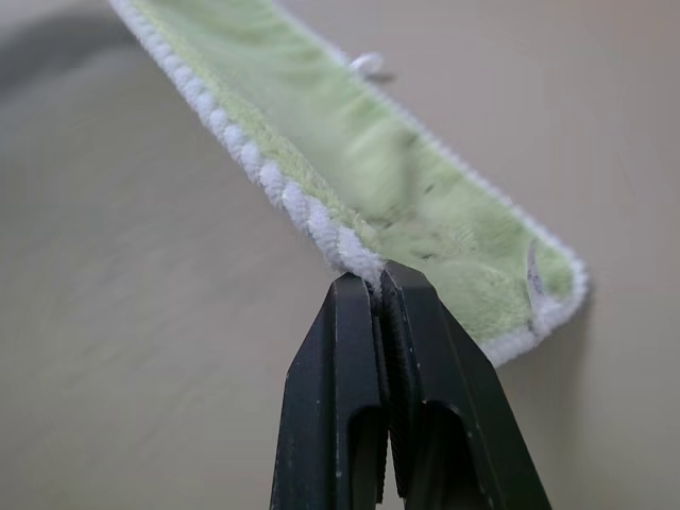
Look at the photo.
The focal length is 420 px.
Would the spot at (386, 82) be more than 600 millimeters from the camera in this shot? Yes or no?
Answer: No
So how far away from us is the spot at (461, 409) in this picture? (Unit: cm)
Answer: 5.9 centimeters
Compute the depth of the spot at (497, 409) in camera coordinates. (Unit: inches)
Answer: 2.4 inches
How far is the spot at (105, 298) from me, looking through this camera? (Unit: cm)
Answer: 24.0 centimeters
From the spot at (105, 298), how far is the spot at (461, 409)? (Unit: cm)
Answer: 23.5 centimeters
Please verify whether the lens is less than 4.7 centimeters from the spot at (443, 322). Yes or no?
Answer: No
